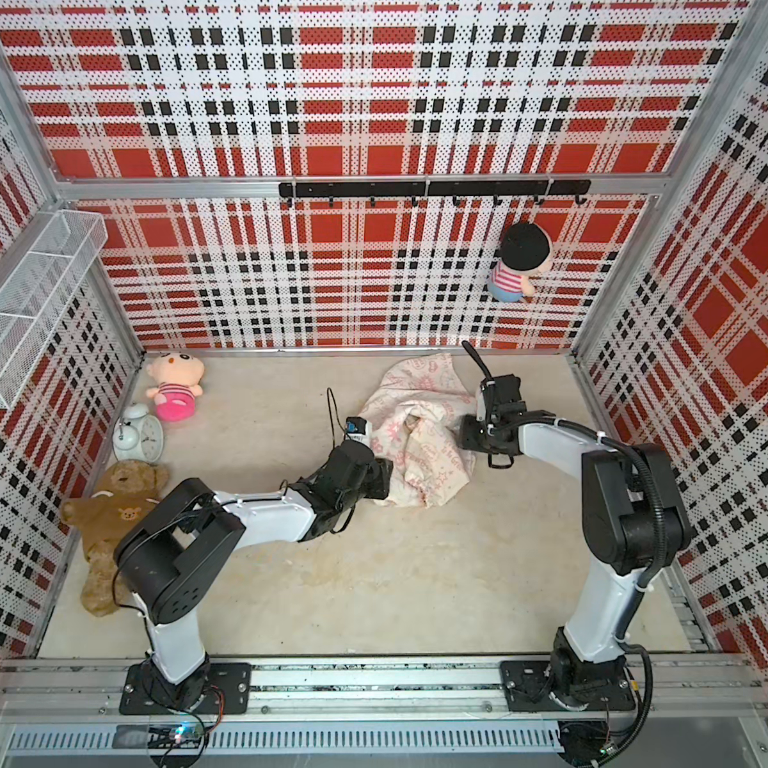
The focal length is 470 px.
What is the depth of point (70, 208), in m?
0.93
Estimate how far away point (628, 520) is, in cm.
51.8
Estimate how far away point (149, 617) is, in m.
0.49
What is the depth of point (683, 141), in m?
0.86
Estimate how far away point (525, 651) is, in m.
0.82
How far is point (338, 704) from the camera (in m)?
0.74
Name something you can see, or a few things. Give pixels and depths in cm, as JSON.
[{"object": "pink pig plush doll", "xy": [179, 376], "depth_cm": 111.1}, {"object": "aluminium front rail", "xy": [308, 713], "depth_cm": 74.1}, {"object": "white alarm clock", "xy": [139, 434], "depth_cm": 94.5}, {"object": "black hook rail", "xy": [455, 189], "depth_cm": 89.0}]
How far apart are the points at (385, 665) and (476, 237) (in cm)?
86.7
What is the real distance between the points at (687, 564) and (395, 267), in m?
0.85
